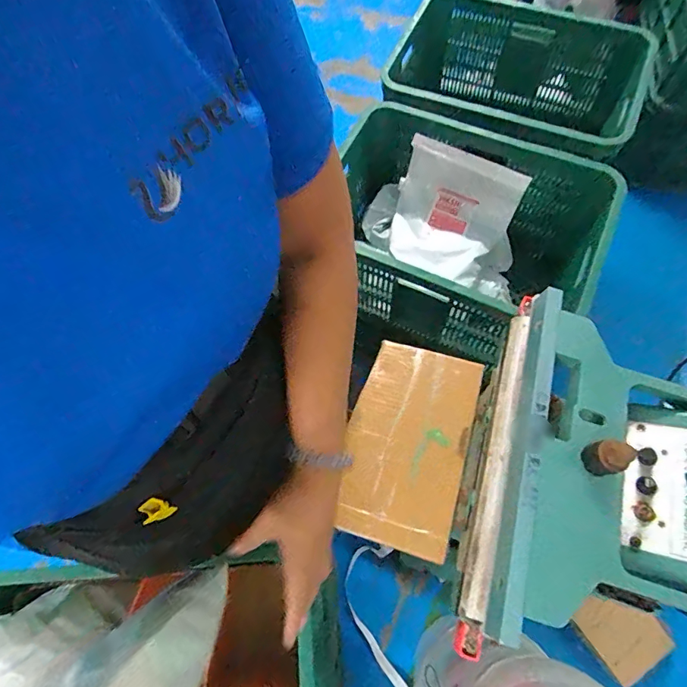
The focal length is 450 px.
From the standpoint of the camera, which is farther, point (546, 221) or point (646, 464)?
point (546, 221)

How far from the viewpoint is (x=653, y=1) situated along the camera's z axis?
123.3cm

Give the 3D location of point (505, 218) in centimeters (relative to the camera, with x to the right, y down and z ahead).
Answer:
(34.6, -26.6, 95.2)

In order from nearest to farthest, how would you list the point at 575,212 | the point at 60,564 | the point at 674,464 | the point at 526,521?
1. the point at 526,521
2. the point at 674,464
3. the point at 60,564
4. the point at 575,212

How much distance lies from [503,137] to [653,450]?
2.232 ft

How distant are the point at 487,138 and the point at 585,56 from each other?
1.359ft

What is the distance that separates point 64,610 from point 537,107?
1.51m

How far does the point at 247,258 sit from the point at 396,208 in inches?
32.10

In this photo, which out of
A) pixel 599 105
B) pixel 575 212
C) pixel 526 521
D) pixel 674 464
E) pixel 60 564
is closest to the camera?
pixel 526 521

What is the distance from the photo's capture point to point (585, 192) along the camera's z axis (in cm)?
82.5

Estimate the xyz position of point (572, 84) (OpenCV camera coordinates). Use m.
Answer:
(0.564, -0.639, 1.100)

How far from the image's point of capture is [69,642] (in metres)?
0.65

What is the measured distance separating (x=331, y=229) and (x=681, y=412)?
1.411 feet

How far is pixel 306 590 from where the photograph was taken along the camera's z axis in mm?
422

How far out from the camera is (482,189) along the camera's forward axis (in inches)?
37.49

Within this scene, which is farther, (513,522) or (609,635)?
(609,635)

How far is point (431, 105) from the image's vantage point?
0.91 meters

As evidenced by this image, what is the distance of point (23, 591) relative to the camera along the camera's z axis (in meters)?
0.73

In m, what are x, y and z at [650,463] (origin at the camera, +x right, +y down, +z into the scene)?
(0.321, 0.126, 0.466)

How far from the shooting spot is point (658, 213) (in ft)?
4.31

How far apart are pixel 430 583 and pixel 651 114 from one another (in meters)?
1.56

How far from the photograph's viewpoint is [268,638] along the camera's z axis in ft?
2.84
